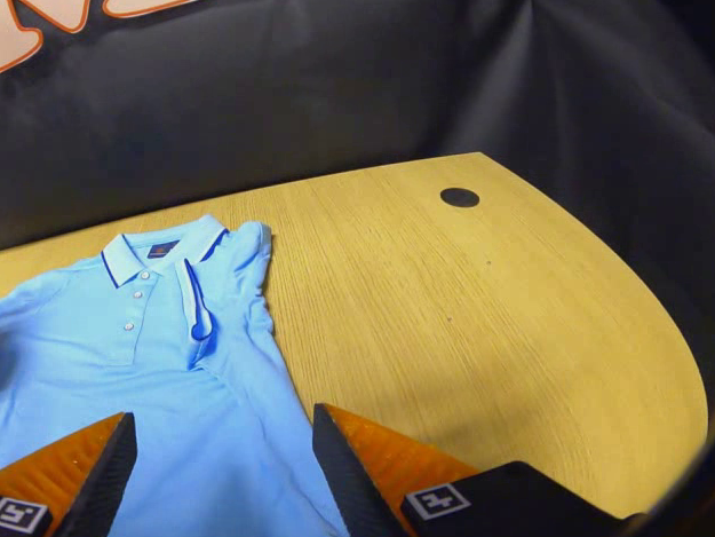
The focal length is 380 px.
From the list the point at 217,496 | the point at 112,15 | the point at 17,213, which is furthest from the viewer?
the point at 17,213

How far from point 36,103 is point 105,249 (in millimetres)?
265

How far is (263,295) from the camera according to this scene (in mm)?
348

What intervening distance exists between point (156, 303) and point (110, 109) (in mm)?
310

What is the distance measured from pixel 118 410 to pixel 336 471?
211mm

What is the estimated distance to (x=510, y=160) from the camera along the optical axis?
0.70 metres

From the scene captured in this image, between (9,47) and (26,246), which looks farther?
(26,246)

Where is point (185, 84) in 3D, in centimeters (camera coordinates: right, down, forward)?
(-20.1, -27.8, 38.3)

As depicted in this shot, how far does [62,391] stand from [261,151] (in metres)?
0.44

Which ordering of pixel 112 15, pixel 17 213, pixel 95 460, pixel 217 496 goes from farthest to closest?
pixel 17 213, pixel 112 15, pixel 217 496, pixel 95 460

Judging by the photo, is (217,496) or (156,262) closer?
(217,496)

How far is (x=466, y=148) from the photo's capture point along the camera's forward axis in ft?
2.14

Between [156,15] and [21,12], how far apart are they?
0.19 metres

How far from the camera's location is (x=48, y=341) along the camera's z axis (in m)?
0.27

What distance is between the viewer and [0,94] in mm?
254

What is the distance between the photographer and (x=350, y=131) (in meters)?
0.53

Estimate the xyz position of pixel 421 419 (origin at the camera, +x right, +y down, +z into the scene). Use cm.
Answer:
(5.4, 11.8, 24.0)

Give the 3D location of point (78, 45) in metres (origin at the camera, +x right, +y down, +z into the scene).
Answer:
(-0.313, -0.334, 0.277)

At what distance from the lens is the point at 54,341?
275mm

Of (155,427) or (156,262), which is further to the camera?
(156,262)

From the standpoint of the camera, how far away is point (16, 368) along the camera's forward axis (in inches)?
9.28

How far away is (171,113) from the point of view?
40.2 cm

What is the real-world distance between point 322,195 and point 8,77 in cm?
49.1
